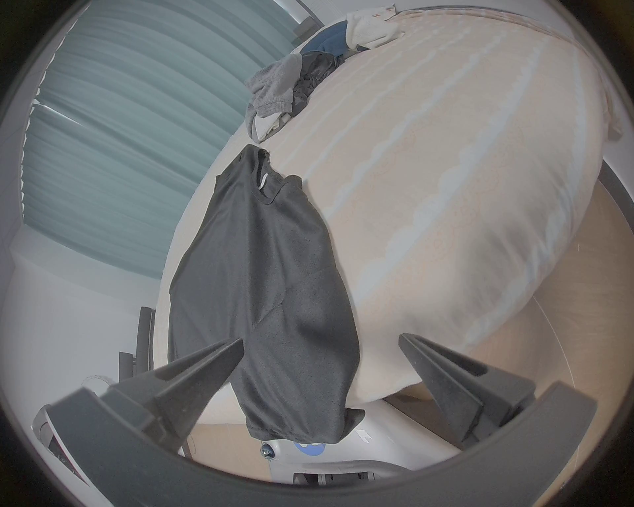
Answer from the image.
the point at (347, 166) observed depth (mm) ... 163
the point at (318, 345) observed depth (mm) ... 115
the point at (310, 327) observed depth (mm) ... 121
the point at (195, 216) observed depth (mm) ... 675
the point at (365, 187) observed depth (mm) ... 140
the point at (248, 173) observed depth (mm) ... 306
